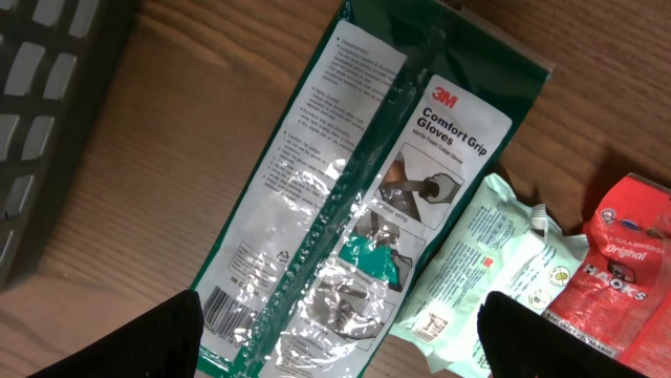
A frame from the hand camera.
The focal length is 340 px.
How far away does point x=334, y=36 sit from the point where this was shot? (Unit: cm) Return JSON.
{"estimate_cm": 21.8}
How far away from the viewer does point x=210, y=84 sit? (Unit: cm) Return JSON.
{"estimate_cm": 23.2}
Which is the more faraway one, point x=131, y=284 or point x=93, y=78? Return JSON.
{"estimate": "point x=131, y=284"}
